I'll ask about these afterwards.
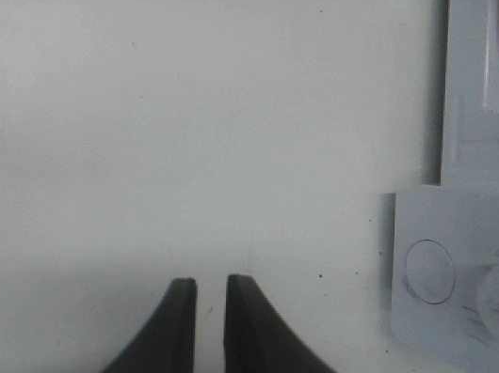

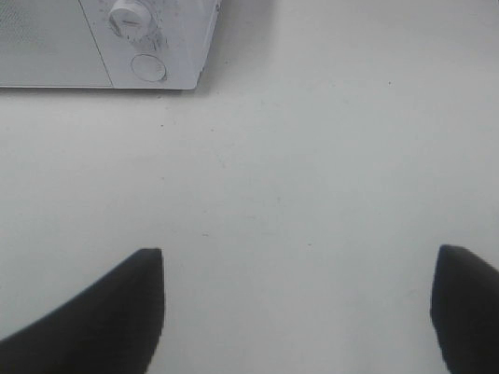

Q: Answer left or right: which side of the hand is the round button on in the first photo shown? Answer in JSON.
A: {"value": "right"}
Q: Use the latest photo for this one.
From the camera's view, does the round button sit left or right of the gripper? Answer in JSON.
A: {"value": "left"}
